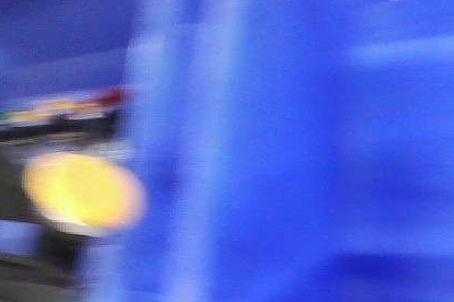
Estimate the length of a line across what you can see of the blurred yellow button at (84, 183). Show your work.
Real span ≈ 3.5 cm
Opposite edges: (78, 235), (88, 154)
Span in pixels = sqrt((88 - 78)^2 + (235 - 154)^2) = 82 px
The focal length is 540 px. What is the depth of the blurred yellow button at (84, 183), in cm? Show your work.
Distance = focal length * real span / span in pixels = 540 * 3.5 / 82 = 23.0 cm
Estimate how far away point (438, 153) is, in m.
0.399
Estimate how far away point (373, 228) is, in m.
0.405
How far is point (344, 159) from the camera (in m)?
0.400
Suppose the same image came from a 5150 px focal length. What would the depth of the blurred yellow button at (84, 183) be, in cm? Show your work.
Distance = focal length * real span / span in pixels = 5150 * 3.5 / 82 = 219.8 cm
